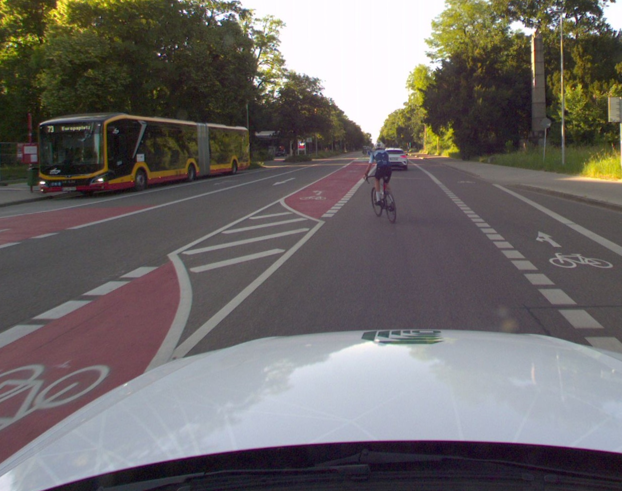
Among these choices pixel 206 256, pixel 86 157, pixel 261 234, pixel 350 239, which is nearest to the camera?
pixel 206 256

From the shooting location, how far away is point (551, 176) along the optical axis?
21003 mm

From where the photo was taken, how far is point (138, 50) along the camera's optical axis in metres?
36.0

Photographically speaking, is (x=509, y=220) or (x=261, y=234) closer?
(x=261, y=234)

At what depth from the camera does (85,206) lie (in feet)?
53.7

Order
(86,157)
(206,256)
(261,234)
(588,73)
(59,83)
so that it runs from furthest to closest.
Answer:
(588,73) → (59,83) → (86,157) → (261,234) → (206,256)

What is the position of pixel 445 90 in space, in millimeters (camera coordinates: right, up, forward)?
(12808, 14349, 43327)

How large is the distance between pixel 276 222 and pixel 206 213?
271 centimetres

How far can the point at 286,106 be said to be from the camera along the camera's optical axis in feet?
203

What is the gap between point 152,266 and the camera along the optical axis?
6.89 metres

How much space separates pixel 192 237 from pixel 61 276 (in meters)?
2.57

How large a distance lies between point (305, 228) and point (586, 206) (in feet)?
25.2

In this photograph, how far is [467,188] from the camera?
17.9 m

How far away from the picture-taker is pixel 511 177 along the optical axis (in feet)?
74.3

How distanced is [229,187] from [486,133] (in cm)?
3761

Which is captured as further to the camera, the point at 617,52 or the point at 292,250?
the point at 617,52

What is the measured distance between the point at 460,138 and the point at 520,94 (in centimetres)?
718

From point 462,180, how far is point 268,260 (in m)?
16.9

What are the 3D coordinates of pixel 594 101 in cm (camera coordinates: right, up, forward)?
(2363, 1145, 3600)

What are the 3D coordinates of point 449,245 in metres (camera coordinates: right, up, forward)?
(2.17, -0.02, 7.48)

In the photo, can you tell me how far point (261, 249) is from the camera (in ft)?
25.7

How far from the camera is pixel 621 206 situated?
11.1m
